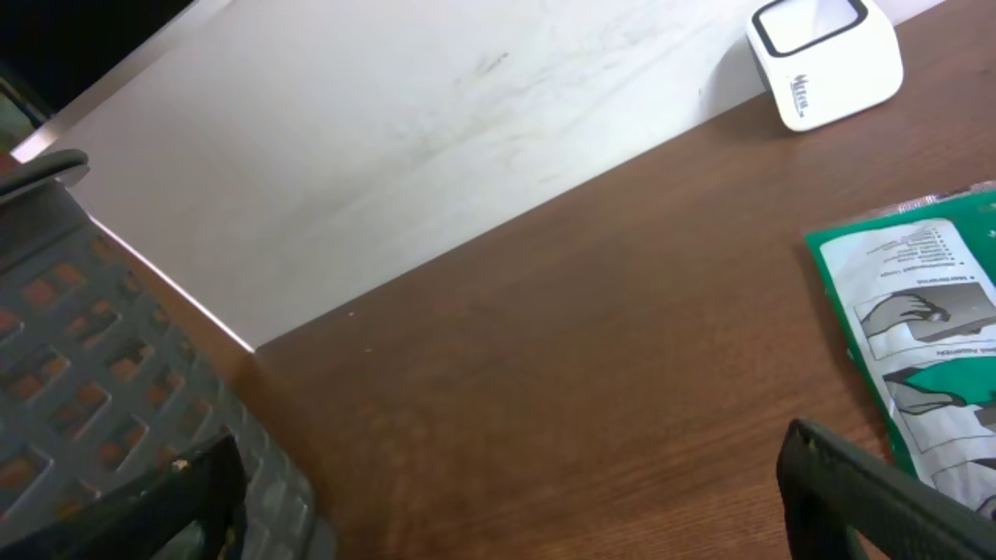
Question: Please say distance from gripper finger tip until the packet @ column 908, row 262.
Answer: 10.9 in

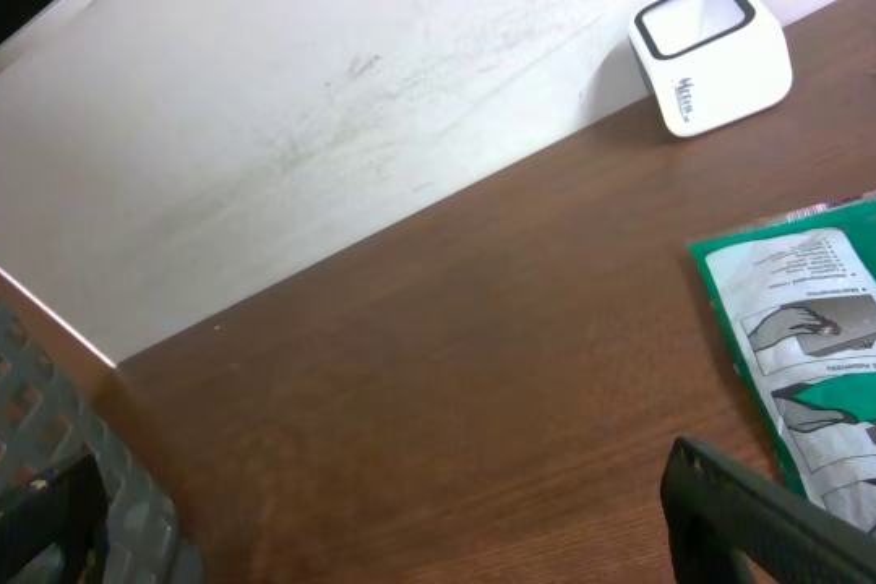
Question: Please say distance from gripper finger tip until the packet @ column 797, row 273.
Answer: 10.9 in

